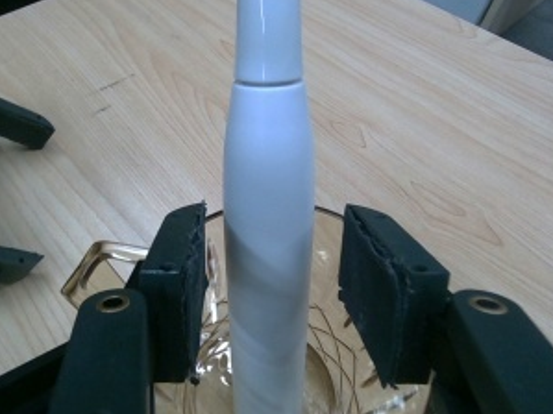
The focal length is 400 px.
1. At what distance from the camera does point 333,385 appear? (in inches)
around 7.1 in
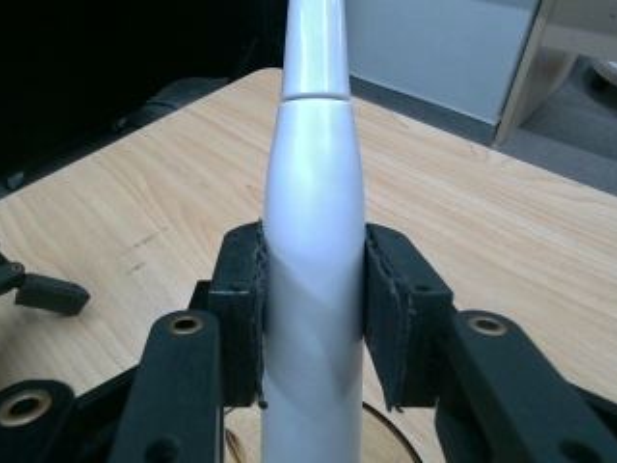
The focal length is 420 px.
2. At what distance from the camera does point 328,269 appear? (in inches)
around 3.6 in
